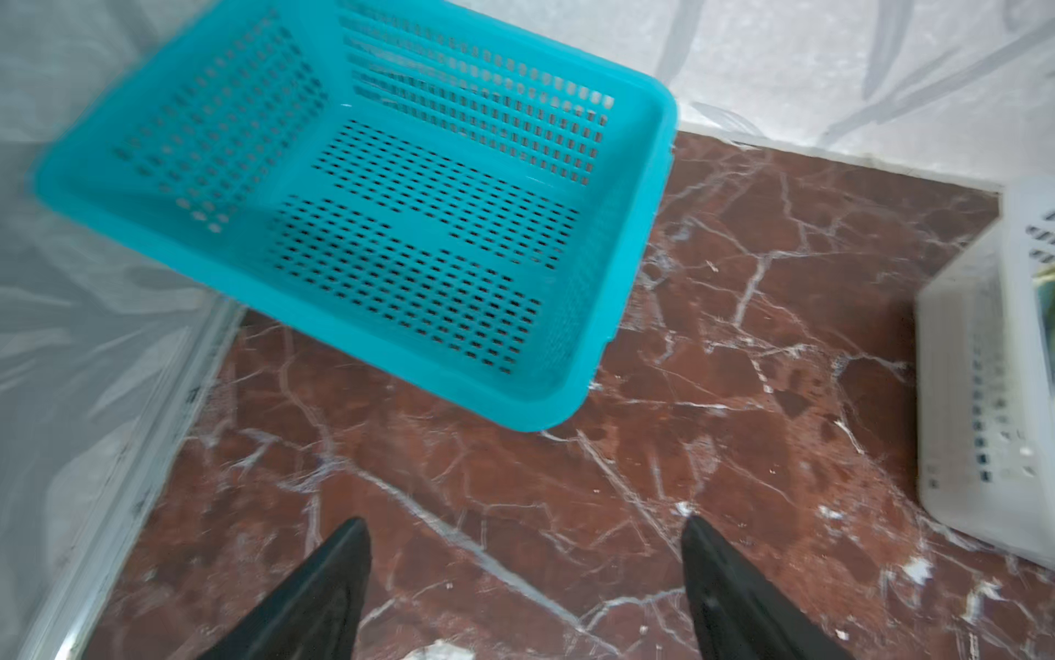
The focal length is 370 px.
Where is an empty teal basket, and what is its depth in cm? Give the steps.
Pixel: (628, 229)
Endpoints: (154, 56), (634, 278)
Apparent size = √((634 - 154)² + (278 - 56)²) = 529 px
Physical size ≈ 35.3 cm
Depth = focal length · physical size / apparent size = 370 · 35.3 / 529 = 24.7 cm
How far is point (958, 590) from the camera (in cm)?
26.6
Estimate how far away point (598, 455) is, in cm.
28.4
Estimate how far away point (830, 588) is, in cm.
26.1
